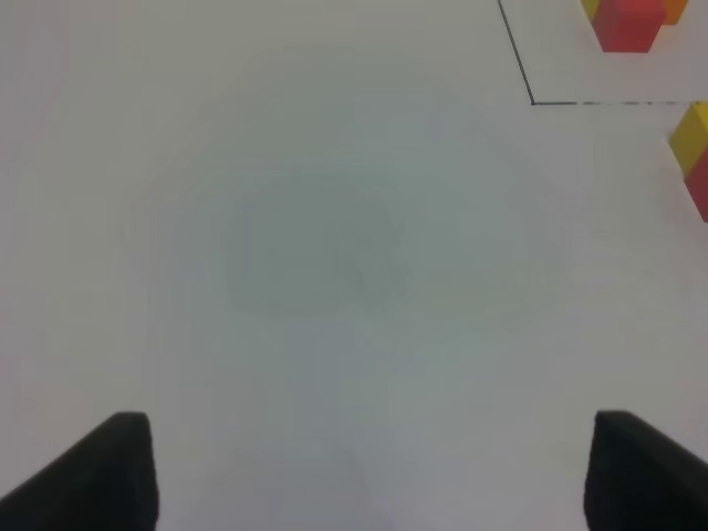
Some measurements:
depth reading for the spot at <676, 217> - 448 millimetres
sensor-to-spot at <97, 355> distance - 361 millimetres
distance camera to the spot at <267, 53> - 520 millimetres
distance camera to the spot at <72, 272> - 391 millimetres
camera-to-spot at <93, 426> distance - 339 millimetres
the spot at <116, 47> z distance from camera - 513 millimetres
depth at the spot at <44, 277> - 388 millimetres
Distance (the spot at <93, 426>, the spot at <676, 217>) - 377 millimetres
